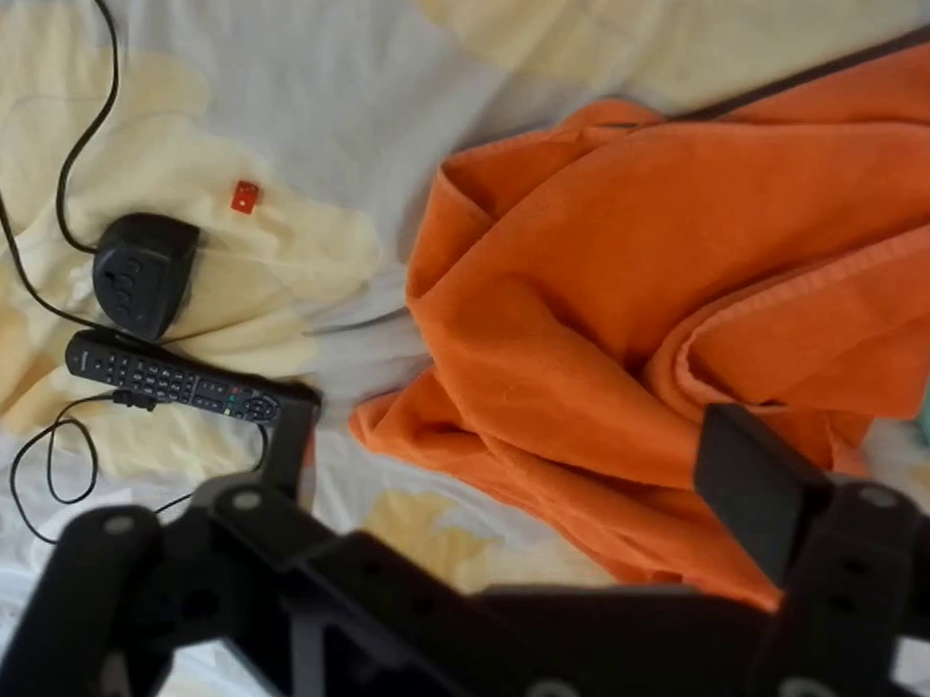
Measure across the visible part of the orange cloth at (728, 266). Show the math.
Actual span ~ 33.4 cm
Opposite edges: (493, 143), (929, 372)
Apparent span = sqrt((929 - 493)**2 + (372 - 143)**2) = 492 px
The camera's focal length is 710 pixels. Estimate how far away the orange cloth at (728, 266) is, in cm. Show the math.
Distance from the camera = focal length * actual span / apparent span = 710 * 33.4 / 492 = 48.2 cm
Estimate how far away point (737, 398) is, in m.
0.488
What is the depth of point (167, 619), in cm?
11.1
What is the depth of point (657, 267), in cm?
45.7
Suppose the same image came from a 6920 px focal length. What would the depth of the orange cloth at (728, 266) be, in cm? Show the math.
Distance from the camera = focal length * actual span / apparent span = 6920 * 33.4 / 492 = 469.8 cm
